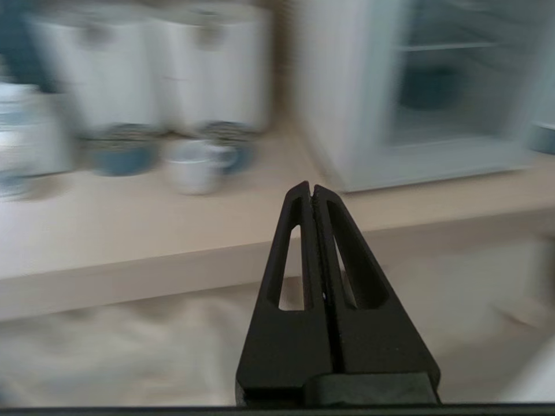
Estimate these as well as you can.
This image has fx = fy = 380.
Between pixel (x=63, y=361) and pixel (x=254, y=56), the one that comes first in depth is pixel (x=254, y=56).
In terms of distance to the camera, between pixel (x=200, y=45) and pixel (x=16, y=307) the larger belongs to pixel (x=200, y=45).
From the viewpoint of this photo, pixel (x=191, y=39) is 0.66 m away.
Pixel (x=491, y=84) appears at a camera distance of 0.73 m.
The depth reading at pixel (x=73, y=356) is 0.82 m.
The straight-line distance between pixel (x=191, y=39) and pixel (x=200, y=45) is 0.02 m.
